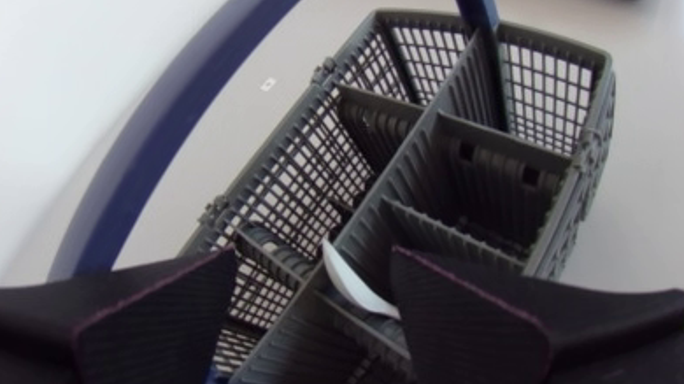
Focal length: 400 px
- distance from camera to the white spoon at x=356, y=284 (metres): 0.162
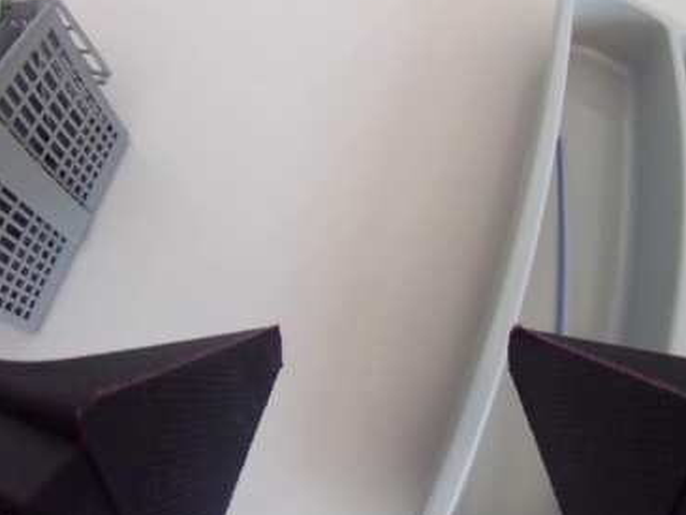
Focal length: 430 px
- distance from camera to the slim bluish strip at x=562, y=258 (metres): 0.205
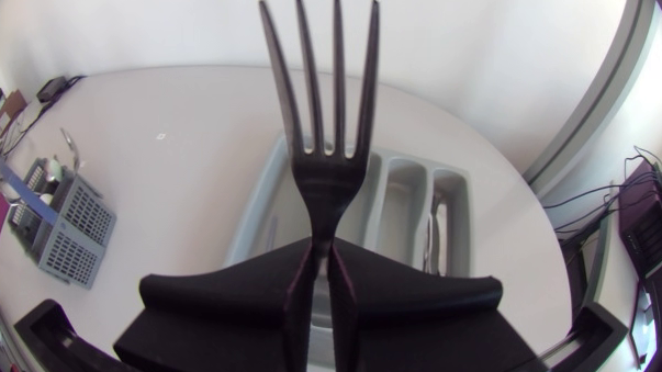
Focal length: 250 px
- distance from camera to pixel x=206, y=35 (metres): 0.489
